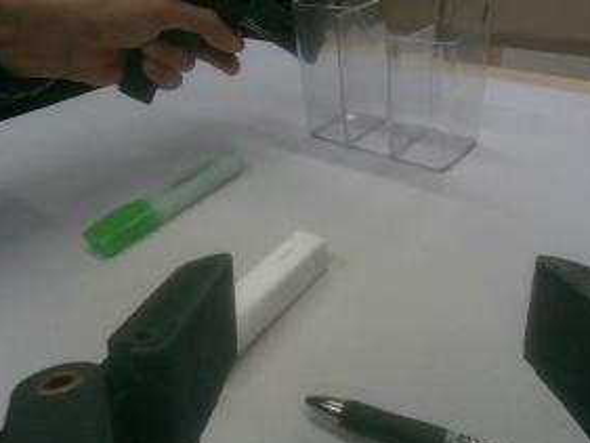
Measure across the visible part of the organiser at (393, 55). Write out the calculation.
Actual size ~ 13.3 cm
Opposite edges: (303, 85), (483, 85)
Size in the image = 483 - 303 = 180 px
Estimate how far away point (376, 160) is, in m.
0.341
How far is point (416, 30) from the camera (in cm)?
32.2
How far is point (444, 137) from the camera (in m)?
0.299
